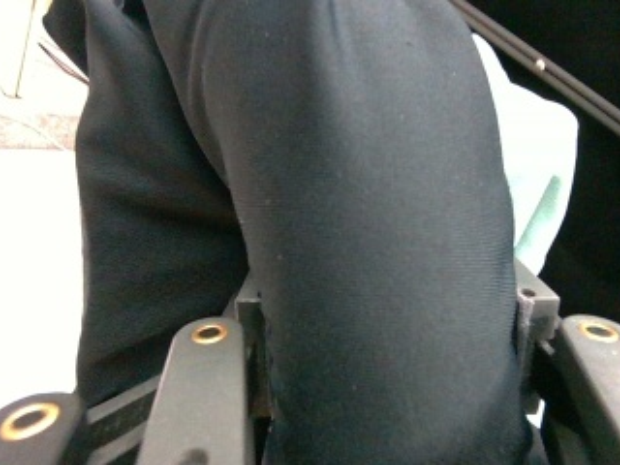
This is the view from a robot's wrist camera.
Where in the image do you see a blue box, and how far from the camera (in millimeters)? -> This photo doesn't show any blue box.
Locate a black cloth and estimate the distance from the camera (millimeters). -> x=369, y=241, 62 millimeters
